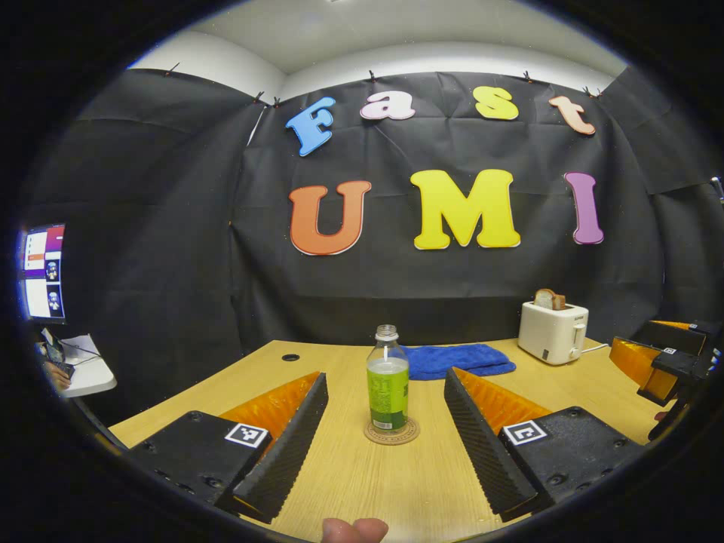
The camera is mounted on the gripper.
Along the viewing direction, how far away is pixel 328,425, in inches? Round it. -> about 13 in
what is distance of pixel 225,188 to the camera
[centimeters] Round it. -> about 86 cm
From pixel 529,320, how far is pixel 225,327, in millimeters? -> about 1016 mm
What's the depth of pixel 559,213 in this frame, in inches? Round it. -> about 23 in
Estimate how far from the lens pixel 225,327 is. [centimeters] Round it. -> about 79 cm
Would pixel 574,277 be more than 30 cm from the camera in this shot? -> yes
